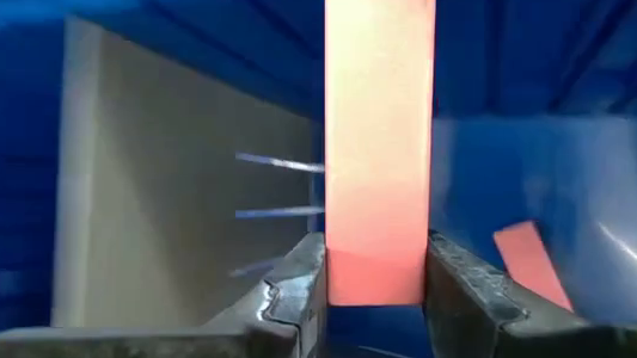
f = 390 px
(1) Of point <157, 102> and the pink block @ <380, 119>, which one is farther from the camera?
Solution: point <157, 102>
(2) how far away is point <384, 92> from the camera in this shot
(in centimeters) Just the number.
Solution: 8.4
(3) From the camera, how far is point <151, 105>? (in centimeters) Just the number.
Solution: 16.6
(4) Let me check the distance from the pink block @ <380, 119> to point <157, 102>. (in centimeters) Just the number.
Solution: 11.9
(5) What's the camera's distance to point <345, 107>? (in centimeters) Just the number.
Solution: 8.5
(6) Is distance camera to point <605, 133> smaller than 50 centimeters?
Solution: yes
